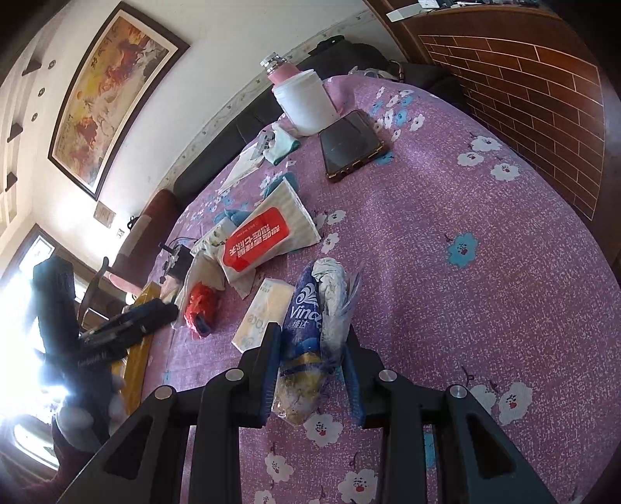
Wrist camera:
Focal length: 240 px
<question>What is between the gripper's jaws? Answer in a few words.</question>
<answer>A blue and clear plastic package</answer>
<question>Give me the direct distance from the surface at (299, 170) to the red-labelled tissue pack at (268, 237).</question>
<answer>15.4 cm</answer>
<question>Can you tell me which is farther away, the surface at (299, 170) or the purple floral tablecloth at (485, 291)?</question>
<answer>the surface at (299, 170)</answer>
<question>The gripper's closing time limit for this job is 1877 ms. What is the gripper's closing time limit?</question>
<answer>The gripper's closing time limit is 1877 ms.</answer>
<question>Say the depth of the spot at (311, 333).</question>
<answer>10.1 cm</answer>
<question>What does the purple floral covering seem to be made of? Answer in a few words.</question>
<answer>Fabric</answer>
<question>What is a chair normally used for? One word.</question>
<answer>Sitting</answer>
<question>Estimate how far from the lens the phone at (351, 144) is.</question>
<answer>26.2 cm</answer>
